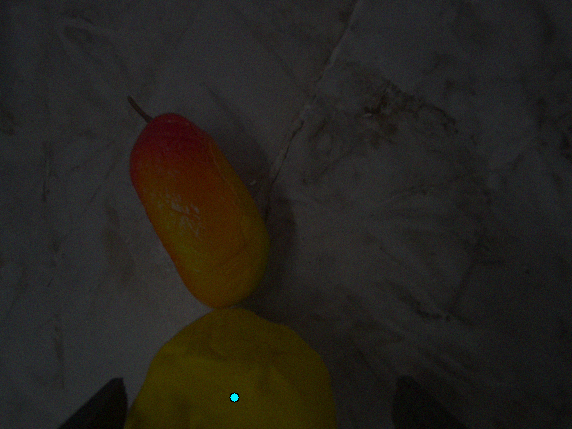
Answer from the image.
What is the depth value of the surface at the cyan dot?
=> 73 mm
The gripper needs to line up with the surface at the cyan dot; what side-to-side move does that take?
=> Left: 6 mm
